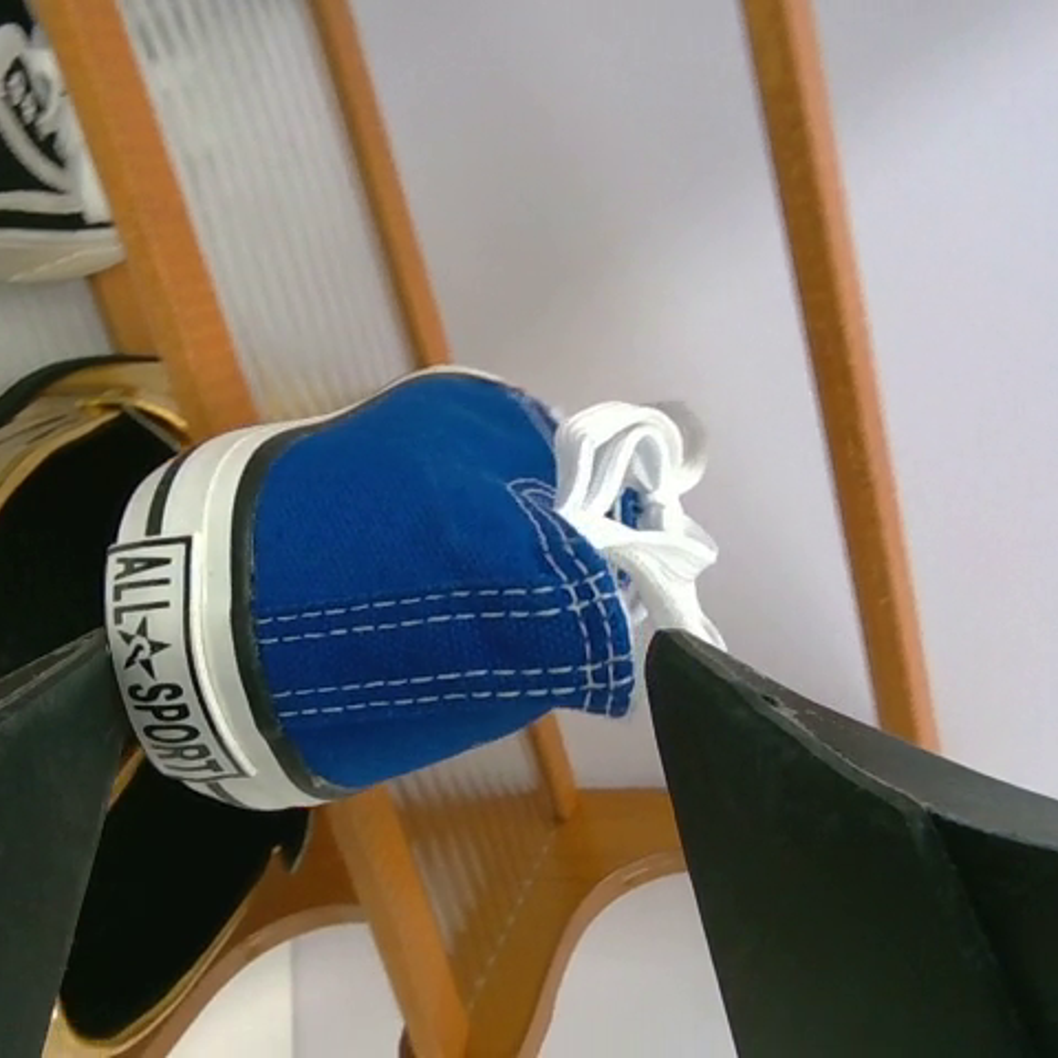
true length of the blue sneaker - 9.8 centimeters
grip width for the blue sneaker - 6.3 centimeters
